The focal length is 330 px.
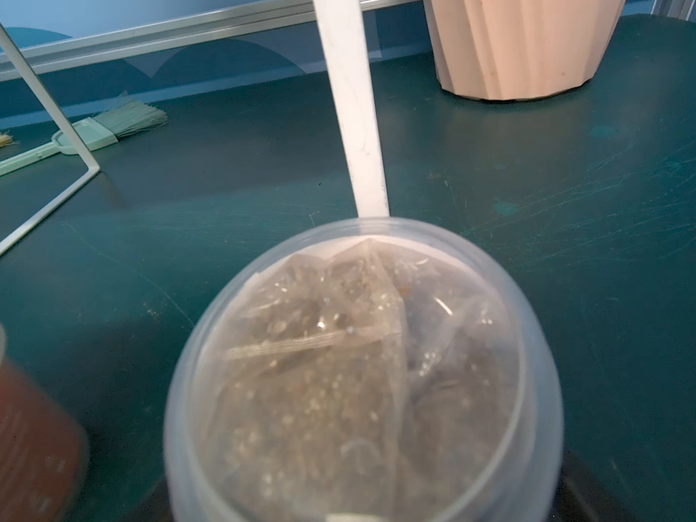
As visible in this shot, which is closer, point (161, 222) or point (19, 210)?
point (161, 222)

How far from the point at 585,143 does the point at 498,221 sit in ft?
0.374

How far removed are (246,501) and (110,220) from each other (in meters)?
0.279

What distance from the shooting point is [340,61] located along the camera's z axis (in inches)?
3.90

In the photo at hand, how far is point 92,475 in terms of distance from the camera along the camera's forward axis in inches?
5.03

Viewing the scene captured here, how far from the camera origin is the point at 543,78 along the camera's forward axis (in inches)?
10.65

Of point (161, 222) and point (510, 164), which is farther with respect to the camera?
point (161, 222)

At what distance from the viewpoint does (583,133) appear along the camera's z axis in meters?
0.238

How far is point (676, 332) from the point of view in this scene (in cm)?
12.0

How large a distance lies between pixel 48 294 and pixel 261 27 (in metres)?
0.388

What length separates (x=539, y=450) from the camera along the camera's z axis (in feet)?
0.248

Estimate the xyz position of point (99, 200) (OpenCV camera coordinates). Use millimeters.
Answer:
(-223, -51, 303)

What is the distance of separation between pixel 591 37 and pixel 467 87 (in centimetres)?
10.3

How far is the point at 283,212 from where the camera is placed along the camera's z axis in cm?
23.5

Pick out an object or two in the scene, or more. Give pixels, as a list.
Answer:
- seed bag (327,361)

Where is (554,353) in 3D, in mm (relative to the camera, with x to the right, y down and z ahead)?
(80, 33, 124)

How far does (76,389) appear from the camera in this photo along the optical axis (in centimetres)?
15.6

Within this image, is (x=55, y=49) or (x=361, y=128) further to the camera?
(x=55, y=49)
